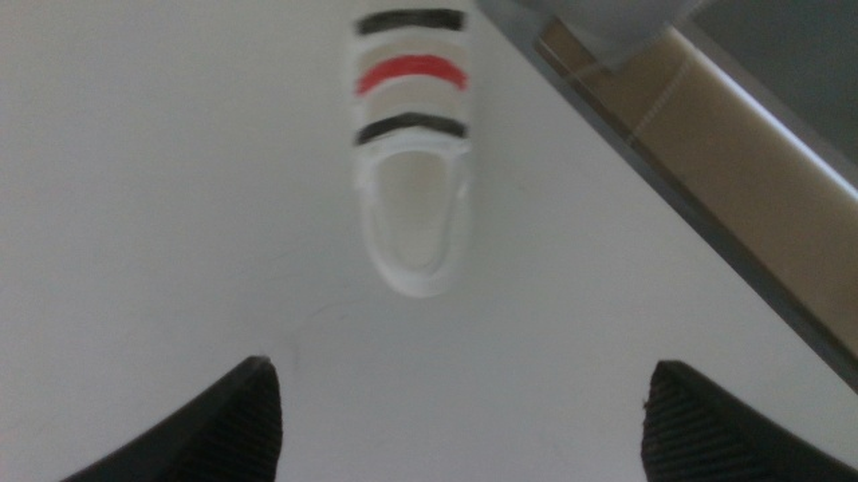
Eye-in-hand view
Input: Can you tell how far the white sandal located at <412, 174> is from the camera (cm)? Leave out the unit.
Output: 21.5
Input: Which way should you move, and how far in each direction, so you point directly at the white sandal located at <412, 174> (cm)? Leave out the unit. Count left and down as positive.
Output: (1.2, -2.1)
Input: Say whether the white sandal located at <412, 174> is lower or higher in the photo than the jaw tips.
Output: higher
